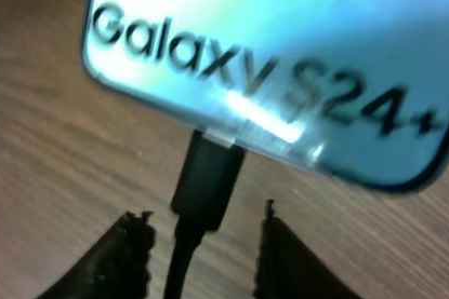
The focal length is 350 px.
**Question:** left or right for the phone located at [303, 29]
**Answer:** right

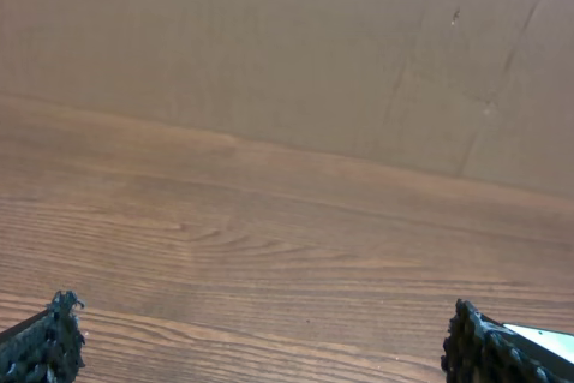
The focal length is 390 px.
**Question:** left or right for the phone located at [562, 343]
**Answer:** right

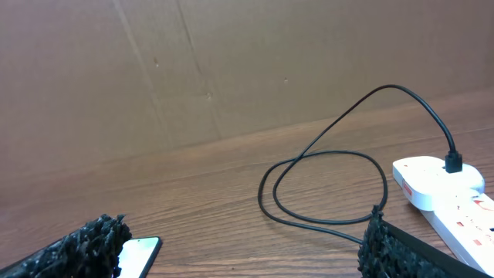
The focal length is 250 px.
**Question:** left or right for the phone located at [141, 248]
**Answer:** left

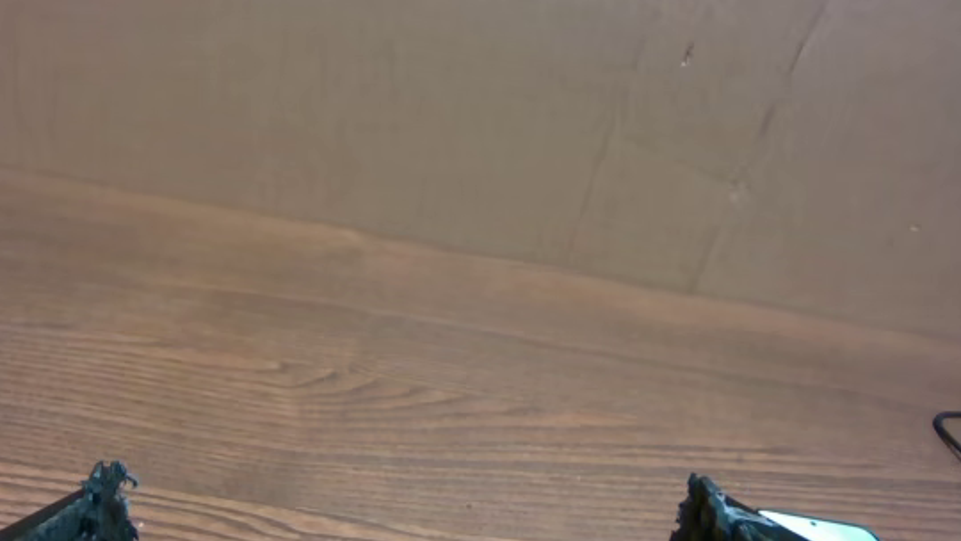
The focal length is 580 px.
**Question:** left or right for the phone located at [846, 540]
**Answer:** right

